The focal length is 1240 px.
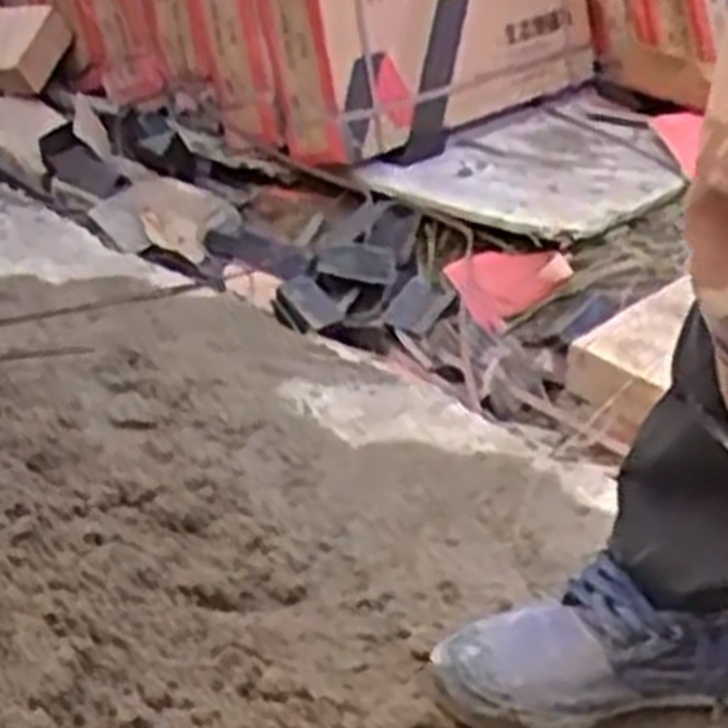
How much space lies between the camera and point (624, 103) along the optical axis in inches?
72.89

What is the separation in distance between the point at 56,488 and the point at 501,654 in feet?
1.187

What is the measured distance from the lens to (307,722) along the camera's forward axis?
747mm

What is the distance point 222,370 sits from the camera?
115.1 centimetres

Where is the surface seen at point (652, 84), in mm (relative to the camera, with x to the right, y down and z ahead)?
(405, -394, 1826)

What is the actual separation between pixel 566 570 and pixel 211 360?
38.9cm

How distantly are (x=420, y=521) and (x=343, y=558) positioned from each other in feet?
0.295

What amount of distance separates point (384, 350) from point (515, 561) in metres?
0.435

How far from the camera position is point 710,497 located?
0.759 meters

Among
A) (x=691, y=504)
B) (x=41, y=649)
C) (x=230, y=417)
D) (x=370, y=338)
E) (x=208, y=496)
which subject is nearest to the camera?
(x=41, y=649)

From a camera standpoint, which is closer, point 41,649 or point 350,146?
point 41,649

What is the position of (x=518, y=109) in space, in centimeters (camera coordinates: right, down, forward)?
(21.3, -35.6, 178.6)

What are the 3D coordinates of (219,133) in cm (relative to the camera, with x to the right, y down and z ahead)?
(-18.6, -29.4, 158.3)

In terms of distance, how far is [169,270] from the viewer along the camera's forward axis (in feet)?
4.424

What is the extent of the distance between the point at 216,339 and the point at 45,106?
585 mm

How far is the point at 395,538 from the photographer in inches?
39.11

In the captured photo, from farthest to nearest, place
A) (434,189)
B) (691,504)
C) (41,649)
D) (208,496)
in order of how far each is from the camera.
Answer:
(434,189), (208,496), (691,504), (41,649)

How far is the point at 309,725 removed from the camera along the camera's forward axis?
2.452 ft

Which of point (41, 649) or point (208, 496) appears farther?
point (208, 496)

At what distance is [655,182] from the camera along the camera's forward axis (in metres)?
1.602

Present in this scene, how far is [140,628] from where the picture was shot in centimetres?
77.6

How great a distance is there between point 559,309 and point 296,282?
0.956 feet

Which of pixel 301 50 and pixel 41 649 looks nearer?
pixel 41 649
